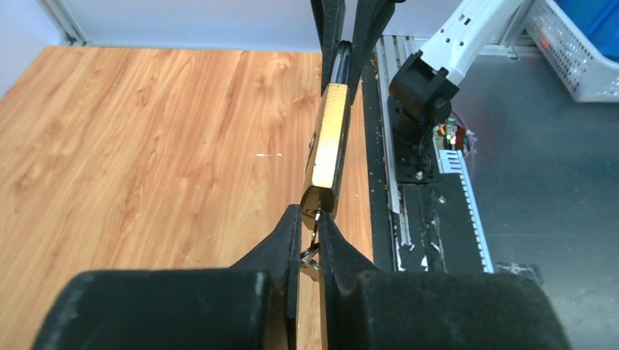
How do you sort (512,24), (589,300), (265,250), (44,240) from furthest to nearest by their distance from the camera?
1. (512,24)
2. (44,240)
3. (589,300)
4. (265,250)

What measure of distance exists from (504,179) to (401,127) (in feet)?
0.61

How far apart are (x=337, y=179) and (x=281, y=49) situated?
28.76 inches

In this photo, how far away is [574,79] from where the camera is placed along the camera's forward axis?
0.59 meters

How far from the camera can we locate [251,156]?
1.745 ft

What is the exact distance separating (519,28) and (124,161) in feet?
2.76

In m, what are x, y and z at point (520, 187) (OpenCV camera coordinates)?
(0.327, 0.014, 0.499)

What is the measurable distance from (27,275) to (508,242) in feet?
2.17

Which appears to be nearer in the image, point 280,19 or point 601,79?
point 601,79

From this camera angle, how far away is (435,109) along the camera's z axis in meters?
0.43

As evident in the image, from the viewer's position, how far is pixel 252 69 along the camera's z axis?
0.66m

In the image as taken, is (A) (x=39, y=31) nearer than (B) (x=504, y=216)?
No

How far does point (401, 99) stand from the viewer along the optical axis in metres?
0.46

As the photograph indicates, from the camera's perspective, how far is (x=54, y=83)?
63.0 centimetres

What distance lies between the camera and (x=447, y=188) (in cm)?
49.5

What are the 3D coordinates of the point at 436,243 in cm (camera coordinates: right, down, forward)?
(17.3, 9.3, 44.5)

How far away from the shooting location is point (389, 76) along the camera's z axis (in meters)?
0.65
